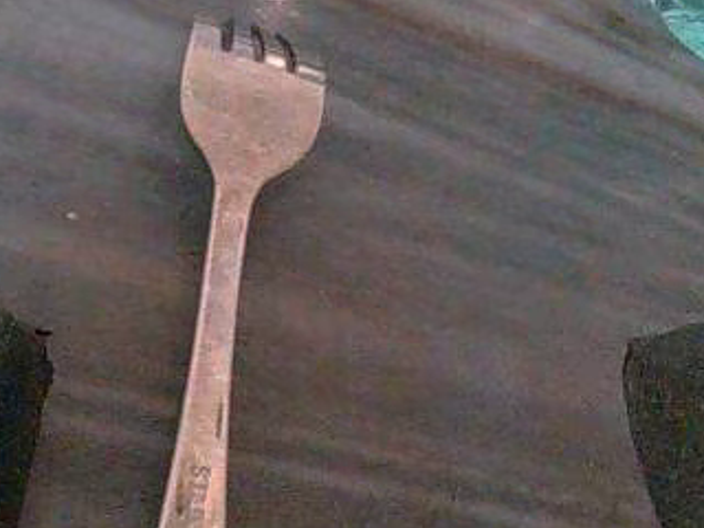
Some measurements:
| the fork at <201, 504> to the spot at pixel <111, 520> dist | 0.01 m |
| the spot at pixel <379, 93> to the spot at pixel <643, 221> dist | 0.06 m |
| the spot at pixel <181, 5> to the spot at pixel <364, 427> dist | 0.09 m |
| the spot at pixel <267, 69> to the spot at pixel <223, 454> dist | 0.07 m |
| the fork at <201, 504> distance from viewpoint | 0.09 m |
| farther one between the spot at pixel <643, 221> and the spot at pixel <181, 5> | the spot at pixel <643, 221> |
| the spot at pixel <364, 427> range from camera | 0.12 m |
